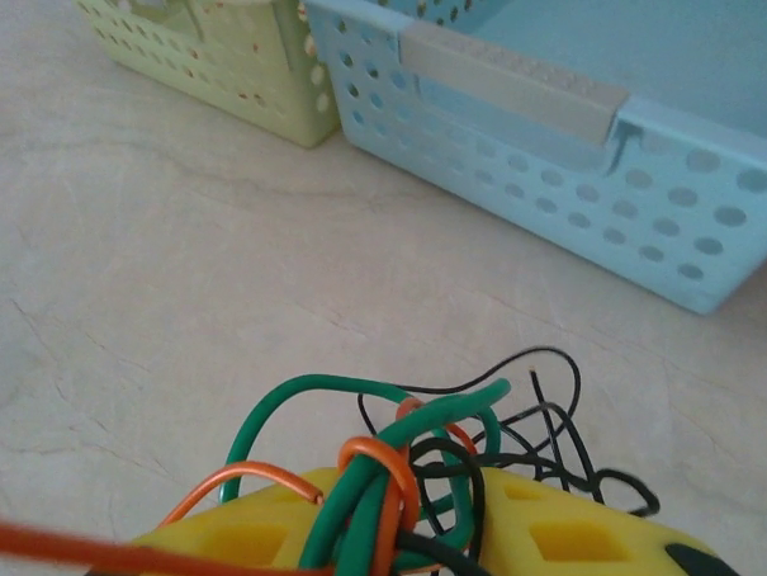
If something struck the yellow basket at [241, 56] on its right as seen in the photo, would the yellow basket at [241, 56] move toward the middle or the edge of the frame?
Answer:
the edge
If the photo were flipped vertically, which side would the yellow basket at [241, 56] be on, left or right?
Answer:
left
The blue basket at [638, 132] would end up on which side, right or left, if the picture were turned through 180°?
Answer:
left
